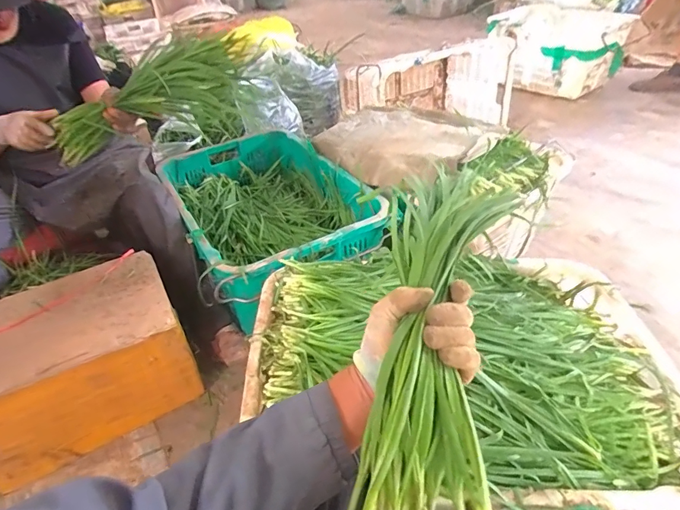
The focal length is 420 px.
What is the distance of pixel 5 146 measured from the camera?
91.2 centimetres

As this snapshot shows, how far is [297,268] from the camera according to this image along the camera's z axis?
35.30 inches

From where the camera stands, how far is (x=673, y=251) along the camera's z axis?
1510 millimetres

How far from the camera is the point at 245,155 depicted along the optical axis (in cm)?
150.1

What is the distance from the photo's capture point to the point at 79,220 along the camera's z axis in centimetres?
107.0

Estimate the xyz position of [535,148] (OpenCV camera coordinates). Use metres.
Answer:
(0.562, -0.312, 1.290)

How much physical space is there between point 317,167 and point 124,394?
2.761 ft

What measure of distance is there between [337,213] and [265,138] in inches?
16.41

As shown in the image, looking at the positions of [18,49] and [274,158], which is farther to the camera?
[274,158]

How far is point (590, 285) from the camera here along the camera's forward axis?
89.4cm

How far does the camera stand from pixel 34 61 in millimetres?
1000

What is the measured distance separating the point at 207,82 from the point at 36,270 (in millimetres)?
787

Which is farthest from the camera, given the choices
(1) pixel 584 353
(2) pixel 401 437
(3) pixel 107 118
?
(3) pixel 107 118

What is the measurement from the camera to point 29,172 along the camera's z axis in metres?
1.03

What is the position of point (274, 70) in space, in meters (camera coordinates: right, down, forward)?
(-0.312, -0.859, 1.922)

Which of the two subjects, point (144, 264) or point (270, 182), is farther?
point (270, 182)

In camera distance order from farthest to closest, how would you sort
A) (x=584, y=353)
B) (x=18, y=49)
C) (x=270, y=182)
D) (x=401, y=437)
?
(x=270, y=182), (x=18, y=49), (x=584, y=353), (x=401, y=437)

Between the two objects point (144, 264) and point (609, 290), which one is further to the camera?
point (144, 264)

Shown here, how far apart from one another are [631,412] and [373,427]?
521mm

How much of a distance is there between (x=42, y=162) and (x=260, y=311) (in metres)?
0.74

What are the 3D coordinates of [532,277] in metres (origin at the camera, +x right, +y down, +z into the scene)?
(0.394, 0.047, 0.916)

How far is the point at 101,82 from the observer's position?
105.5 cm

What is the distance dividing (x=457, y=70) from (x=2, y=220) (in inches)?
81.91
